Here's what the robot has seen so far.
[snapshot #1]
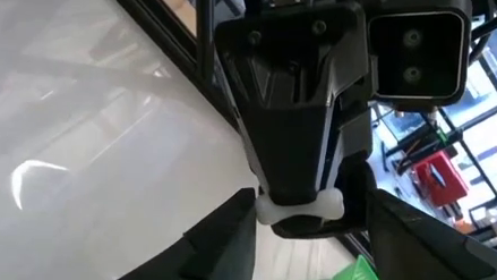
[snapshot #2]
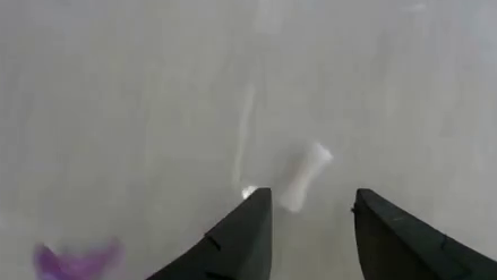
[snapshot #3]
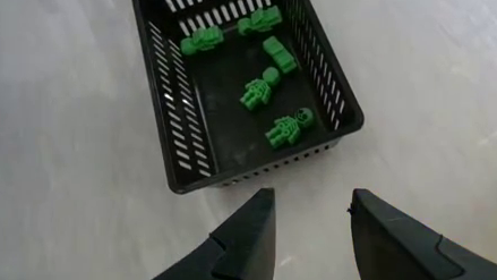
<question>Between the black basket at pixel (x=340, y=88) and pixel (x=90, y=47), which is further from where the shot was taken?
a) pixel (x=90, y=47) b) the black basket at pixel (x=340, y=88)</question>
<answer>a</answer>
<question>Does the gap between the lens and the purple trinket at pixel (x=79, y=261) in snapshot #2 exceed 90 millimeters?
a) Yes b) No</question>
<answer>a</answer>
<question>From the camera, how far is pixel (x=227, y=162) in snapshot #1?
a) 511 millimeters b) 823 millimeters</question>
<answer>a</answer>
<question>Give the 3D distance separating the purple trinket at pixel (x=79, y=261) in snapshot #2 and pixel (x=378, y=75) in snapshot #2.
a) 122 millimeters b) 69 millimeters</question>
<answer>a</answer>
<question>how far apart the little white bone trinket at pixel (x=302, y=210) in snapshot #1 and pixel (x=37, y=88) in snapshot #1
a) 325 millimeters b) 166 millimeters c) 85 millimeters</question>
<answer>a</answer>
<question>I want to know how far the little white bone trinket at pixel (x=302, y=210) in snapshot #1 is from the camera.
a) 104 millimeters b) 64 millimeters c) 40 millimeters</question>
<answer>a</answer>
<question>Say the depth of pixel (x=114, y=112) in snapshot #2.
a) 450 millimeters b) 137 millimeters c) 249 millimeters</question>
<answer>b</answer>
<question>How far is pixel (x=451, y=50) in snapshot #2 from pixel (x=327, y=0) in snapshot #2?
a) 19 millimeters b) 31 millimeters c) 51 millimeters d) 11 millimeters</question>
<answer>c</answer>
